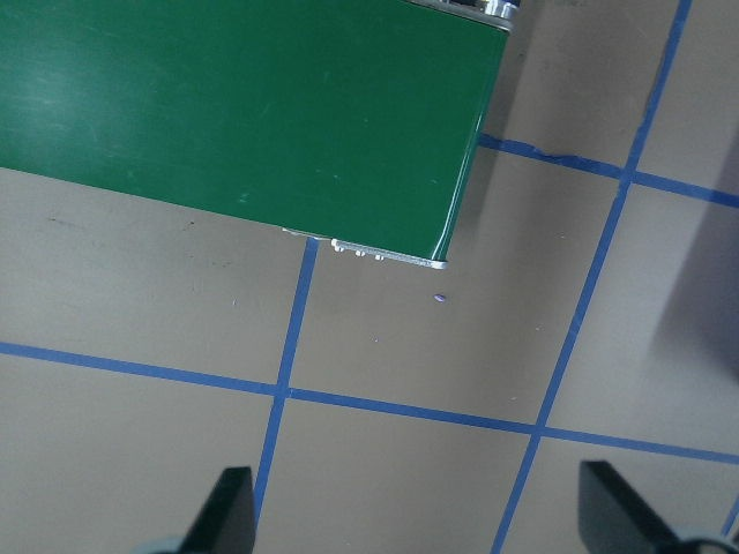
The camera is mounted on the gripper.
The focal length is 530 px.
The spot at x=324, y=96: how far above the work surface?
approximately 2.8 inches
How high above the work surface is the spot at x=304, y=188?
approximately 2.8 inches
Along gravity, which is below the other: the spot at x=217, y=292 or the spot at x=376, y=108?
the spot at x=217, y=292
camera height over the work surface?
approximately 16.3 inches
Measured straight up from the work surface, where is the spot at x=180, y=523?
approximately 0.0 inches
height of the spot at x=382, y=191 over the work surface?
approximately 2.8 inches
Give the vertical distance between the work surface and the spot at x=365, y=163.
approximately 2.8 inches
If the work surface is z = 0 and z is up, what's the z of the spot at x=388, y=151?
approximately 2.8 inches
